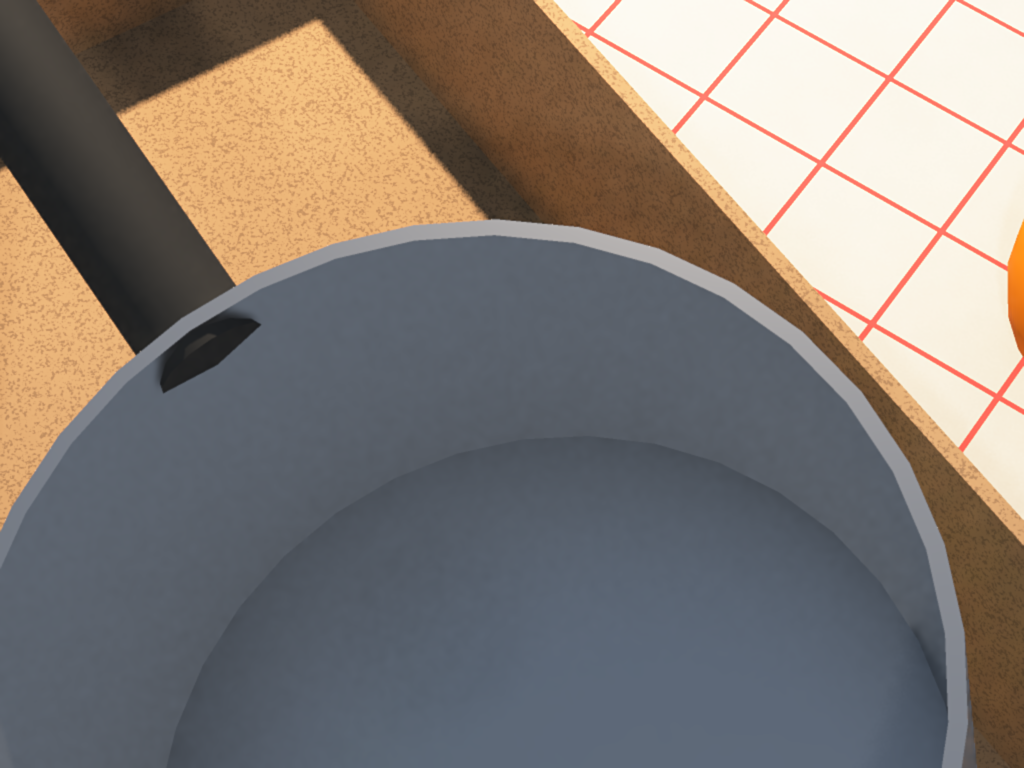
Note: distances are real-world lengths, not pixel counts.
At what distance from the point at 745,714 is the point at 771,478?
0.153 ft

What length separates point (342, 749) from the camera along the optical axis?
0.529 meters

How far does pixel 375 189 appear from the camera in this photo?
0.695 meters

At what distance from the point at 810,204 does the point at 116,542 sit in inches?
10.94

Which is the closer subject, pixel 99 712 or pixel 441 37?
pixel 99 712

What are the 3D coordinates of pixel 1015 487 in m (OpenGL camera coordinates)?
(0.126, -0.026, -0.666)

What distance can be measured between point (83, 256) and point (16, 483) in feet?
0.566

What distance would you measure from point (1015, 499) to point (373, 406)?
0.212m

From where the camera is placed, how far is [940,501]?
587mm

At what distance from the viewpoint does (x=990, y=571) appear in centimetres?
58.3

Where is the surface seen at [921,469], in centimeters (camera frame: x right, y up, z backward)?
(9.0, -1.9, -58.8)

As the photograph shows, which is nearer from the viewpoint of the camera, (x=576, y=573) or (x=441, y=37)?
(x=576, y=573)

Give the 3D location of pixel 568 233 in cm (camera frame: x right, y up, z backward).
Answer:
(1.0, 2.6, -45.9)

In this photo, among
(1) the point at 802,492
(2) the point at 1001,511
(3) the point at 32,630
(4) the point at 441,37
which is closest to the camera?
(3) the point at 32,630

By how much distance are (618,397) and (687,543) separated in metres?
0.034

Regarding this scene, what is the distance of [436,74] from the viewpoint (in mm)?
707

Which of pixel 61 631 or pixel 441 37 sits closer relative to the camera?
pixel 61 631

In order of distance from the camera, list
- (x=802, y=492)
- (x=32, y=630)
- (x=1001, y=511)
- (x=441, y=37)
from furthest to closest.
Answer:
(x=441, y=37)
(x=1001, y=511)
(x=802, y=492)
(x=32, y=630)

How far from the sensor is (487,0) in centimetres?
66.1

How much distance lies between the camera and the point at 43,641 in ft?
1.565

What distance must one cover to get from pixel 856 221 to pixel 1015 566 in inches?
6.27

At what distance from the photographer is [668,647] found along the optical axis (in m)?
0.523

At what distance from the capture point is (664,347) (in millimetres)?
487
